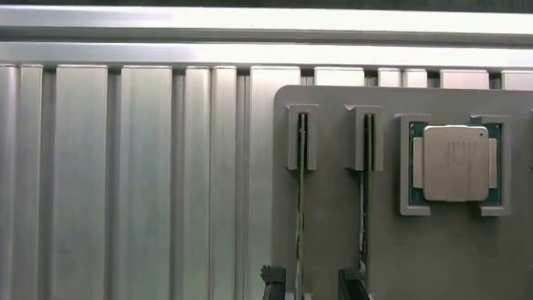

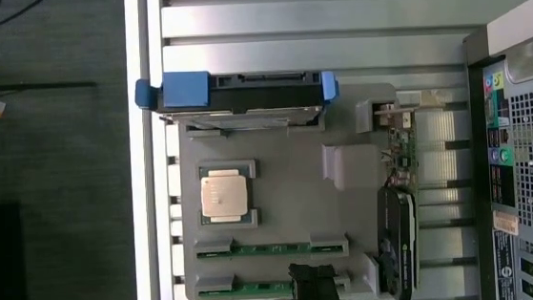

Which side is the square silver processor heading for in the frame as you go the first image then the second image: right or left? left
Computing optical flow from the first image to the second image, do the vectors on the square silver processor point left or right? left
